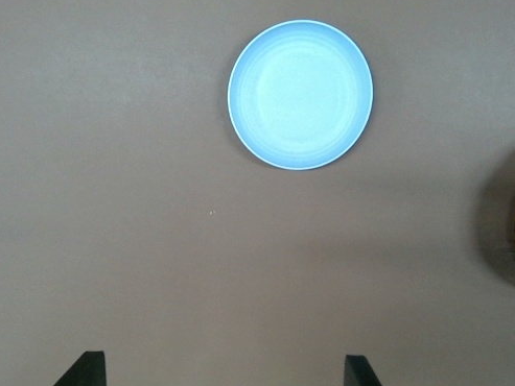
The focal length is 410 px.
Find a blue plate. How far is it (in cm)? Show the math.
Position in the image: (300, 82)
Edges: (247, 147), (353, 41)
Span in the image = √((353 - 247)² + (147 - 41)²) = 150 px
Physical span ≈ 19.9 cm
Depth = focal length × physical span / span in the image = 410 × 19.9 / 150 = 54.4 cm
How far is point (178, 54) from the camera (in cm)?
57.3
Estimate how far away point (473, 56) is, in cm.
55.3
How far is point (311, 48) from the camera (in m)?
0.554
